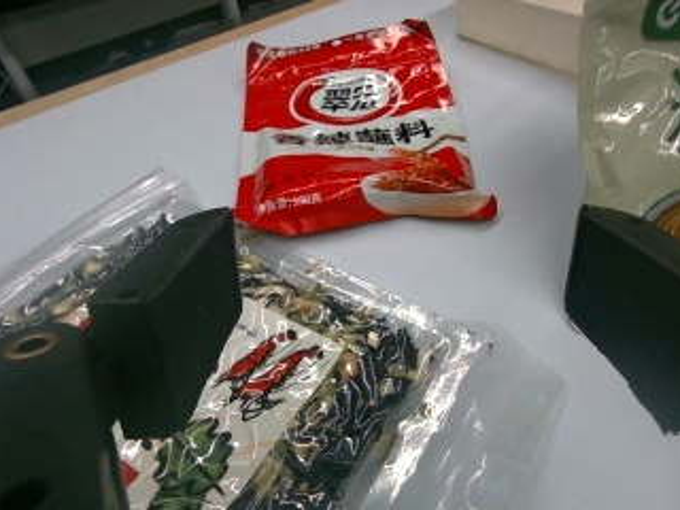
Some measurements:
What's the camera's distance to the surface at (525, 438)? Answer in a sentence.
The estimated depth of the surface at (525, 438) from the camera is 17.5 cm.
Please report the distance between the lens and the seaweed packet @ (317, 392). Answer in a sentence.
The seaweed packet @ (317, 392) lies at roughly 18.4 cm from the camera.
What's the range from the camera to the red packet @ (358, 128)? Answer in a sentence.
The depth of the red packet @ (358, 128) is 33.3 cm.
